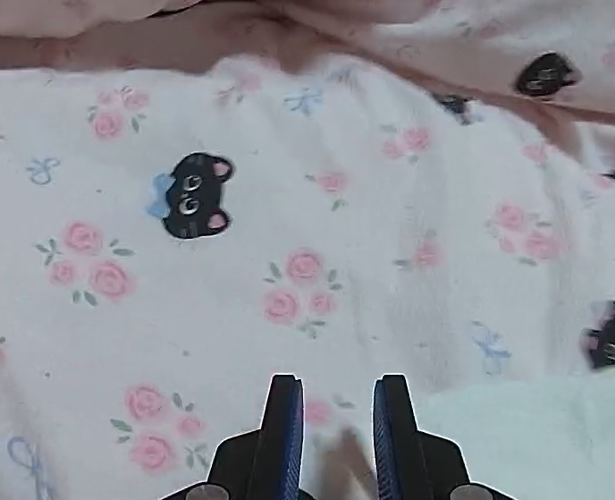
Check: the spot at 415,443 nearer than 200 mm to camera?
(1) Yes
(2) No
(1)
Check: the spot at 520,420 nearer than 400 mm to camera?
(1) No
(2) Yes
(2)
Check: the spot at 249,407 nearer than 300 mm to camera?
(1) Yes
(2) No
(1)
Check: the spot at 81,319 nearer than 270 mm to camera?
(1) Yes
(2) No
(1)
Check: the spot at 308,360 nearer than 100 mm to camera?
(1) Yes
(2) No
(2)
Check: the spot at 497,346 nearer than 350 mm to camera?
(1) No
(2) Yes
(2)
